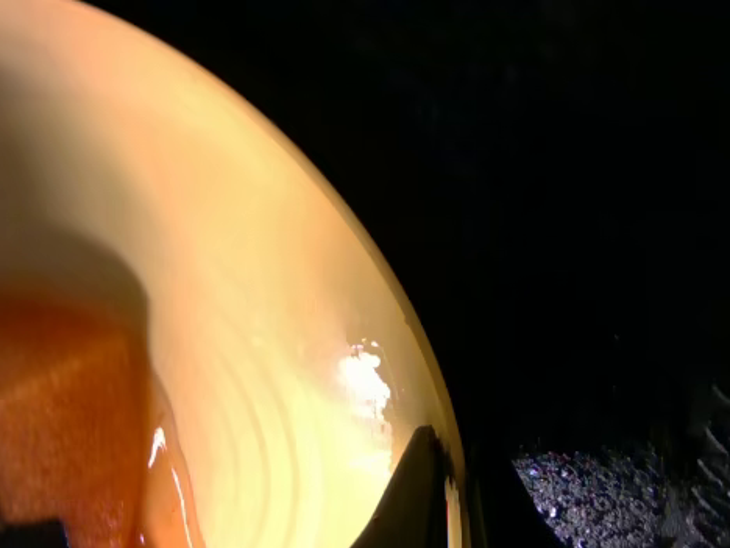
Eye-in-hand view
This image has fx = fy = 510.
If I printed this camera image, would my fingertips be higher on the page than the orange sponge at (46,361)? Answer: No.
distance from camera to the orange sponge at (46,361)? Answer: Looks like 10.9 centimetres.
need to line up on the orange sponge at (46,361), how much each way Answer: That's 8.6 centimetres to the left and 0.9 centimetres up.
